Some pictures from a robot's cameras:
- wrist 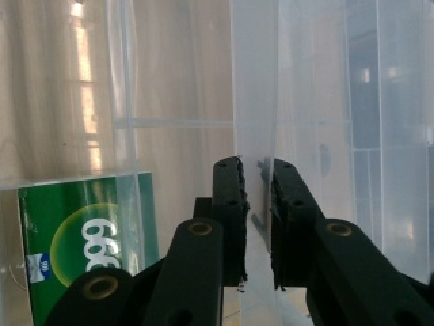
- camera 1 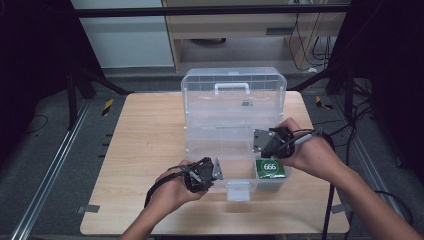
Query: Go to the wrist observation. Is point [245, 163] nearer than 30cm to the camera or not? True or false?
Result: True
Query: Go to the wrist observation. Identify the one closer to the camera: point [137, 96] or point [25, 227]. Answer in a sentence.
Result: Weighing point [137, 96] against point [25, 227] for camera distance, the nearer is point [25, 227].
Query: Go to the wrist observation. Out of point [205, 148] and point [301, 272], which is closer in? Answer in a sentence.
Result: Looking at point [205, 148] and point [301, 272], what sits nearer the lens is point [301, 272].
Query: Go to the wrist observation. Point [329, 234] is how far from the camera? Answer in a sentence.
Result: In camera coordinates, point [329, 234] has a depth of 6.8cm.
